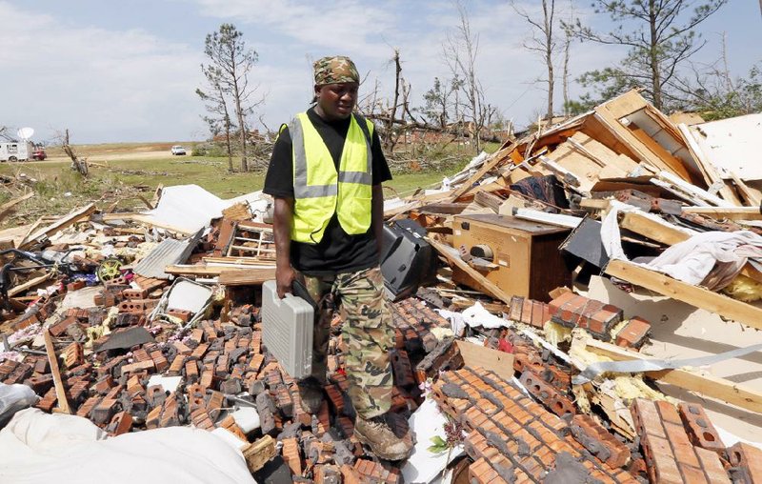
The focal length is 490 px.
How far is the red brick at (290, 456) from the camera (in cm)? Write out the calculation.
Opposite edges: (289, 437), (294, 475)
Real size ≈ 21.0 cm
Apparent size = √((294 − 289)² + (475 − 437)²) = 38 px
Depth = focal length × real size / apparent size = 490 × 21.0 / 38 = 270.8 cm
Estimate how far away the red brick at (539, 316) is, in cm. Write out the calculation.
Opposite edges: (541, 302), (539, 328)
Real size ≈ 21.1 cm
Apparent size = √((541 − 539)² + (328 − 302)²) = 26 px
Depth = focal length × real size / apparent size = 490 × 21.1 / 26 = 397.7 cm
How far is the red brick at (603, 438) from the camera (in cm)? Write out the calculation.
Opposite edges: (571, 419), (627, 465)
Real size ≈ 38.3 cm
Apparent size = √((627 − 571)² + (465 − 419)²) = 72 px
Depth = focal length × real size / apparent size = 490 × 38.3 / 72 = 260.7 cm
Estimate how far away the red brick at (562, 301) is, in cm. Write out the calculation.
Opposite edges: (549, 313), (572, 292)
Real size ≈ 24.7 cm
Apparent size = √((572 − 549)² + (313 − 292)²) = 31 px
Depth = focal length × real size / apparent size = 490 × 24.7 / 31 = 390.4 cm
